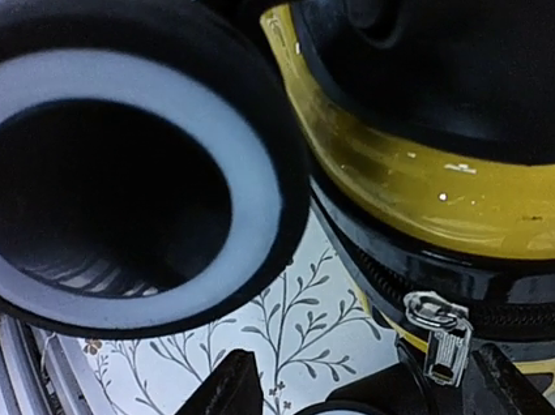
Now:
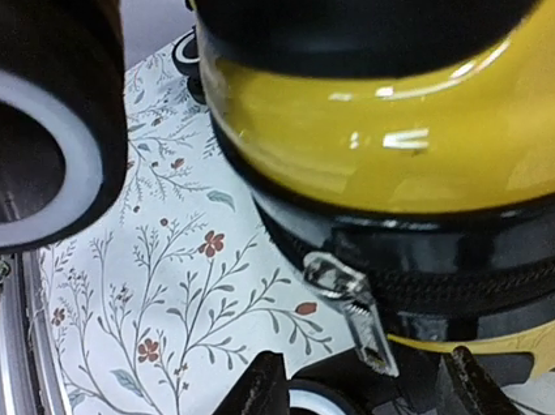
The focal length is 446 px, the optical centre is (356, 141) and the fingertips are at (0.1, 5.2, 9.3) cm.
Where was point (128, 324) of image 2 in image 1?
[194, 347]
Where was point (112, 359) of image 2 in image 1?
[183, 387]
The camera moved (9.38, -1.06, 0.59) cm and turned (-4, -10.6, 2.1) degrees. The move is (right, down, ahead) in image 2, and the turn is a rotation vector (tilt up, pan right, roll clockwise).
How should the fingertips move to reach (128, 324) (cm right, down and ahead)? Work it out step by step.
In image 1: (194, 347)
Lens distortion: too large to triangulate
Depth by eye ≈ 22.7 cm
Right of the camera ≈ -13.6 cm
Down from the camera ≈ 10.9 cm
From the fingertips = (right, down, depth) - fingertips = (-13.6, 10.9, 22.7) - (0.1, 5.2, 9.3) = (-13.7, 5.7, 13.4) cm
Is that point where the fingertips would close? no
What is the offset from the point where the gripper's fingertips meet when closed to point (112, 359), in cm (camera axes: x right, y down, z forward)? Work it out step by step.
In image 1: (183, 387)
Lens distortion: too large to triangulate
Depth by eye ≈ 21.0 cm
Right of the camera ≈ -14.1 cm
Down from the camera ≈ 12.6 cm
From the fingertips = (right, down, depth) - fingertips = (-14.1, 12.6, 21.0) - (0.1, 5.2, 9.3) = (-14.2, 7.4, 11.7) cm
Is that point where the fingertips would close? no
